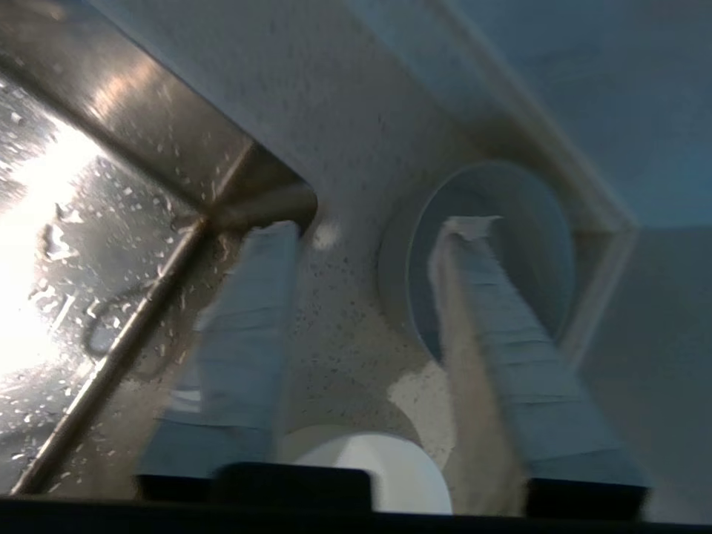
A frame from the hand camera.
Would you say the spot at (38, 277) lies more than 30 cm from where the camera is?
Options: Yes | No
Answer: Yes
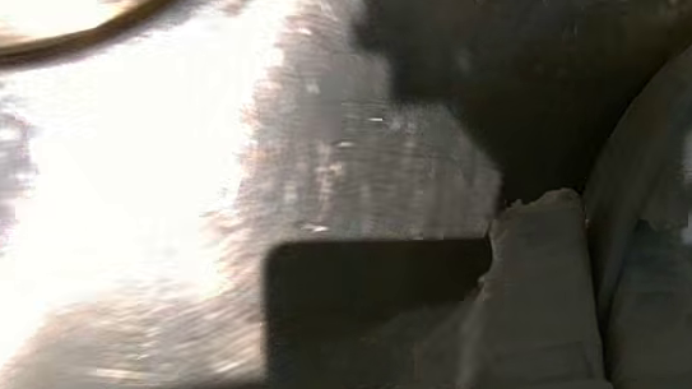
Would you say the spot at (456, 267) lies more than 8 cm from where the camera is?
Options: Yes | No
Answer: Yes
